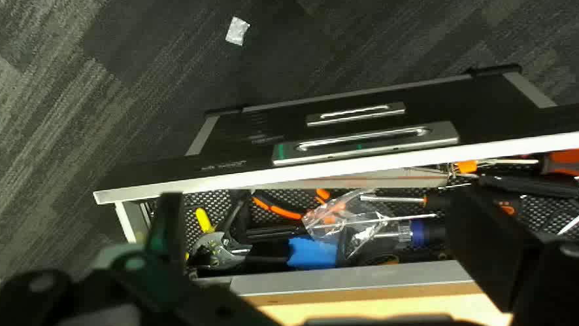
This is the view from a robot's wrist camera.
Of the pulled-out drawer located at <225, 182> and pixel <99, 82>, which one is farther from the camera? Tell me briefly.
The farther one is pixel <99, 82>.
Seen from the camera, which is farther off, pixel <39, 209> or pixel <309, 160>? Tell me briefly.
Pixel <39, 209> is more distant.
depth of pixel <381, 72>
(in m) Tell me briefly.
1.35 m from the camera.
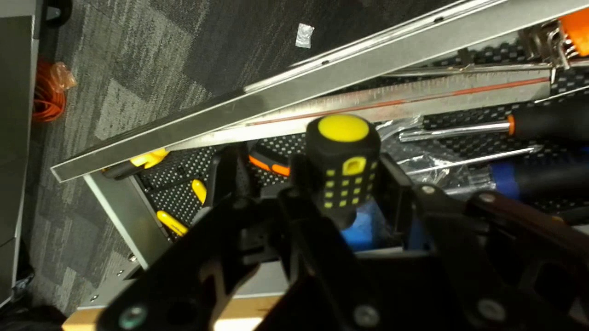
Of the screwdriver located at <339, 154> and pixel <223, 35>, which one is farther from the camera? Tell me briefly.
The farther one is pixel <223, 35>.
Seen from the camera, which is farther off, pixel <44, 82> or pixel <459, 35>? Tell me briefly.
Pixel <44, 82> is more distant.
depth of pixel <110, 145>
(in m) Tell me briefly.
0.30 m from the camera.
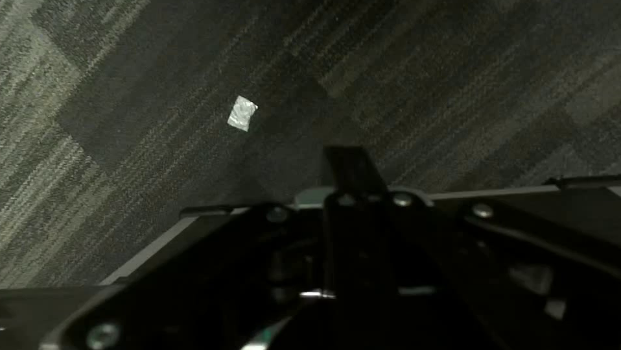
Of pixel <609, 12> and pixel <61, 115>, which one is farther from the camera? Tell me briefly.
The farther one is pixel <61, 115>.
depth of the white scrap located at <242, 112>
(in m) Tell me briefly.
0.95 m from the camera.
